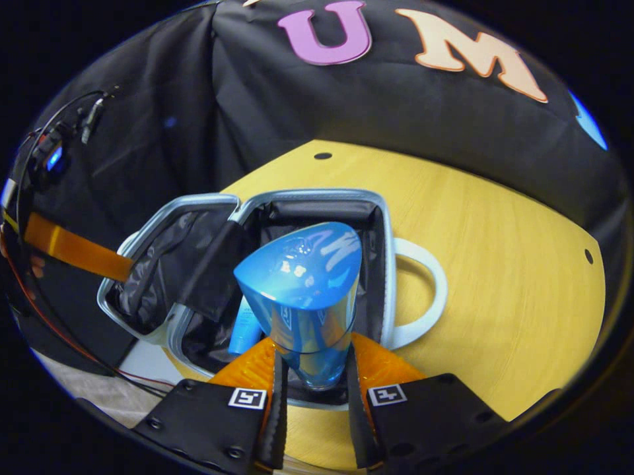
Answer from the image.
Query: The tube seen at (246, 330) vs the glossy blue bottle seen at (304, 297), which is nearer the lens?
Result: glossy blue bottle
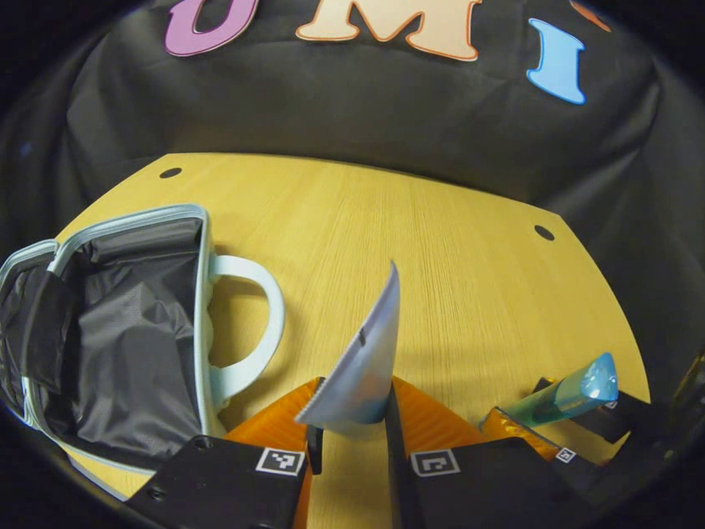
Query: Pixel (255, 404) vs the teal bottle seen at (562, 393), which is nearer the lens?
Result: teal bottle seen at (562, 393)
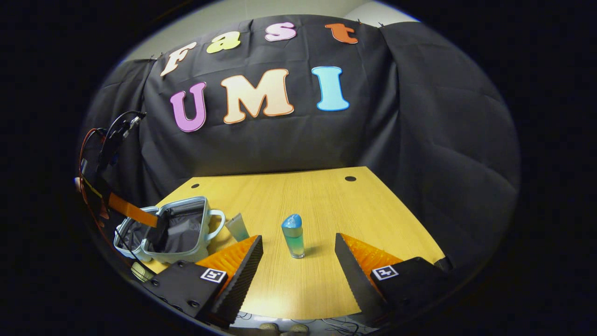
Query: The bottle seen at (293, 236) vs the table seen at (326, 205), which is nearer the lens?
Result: bottle
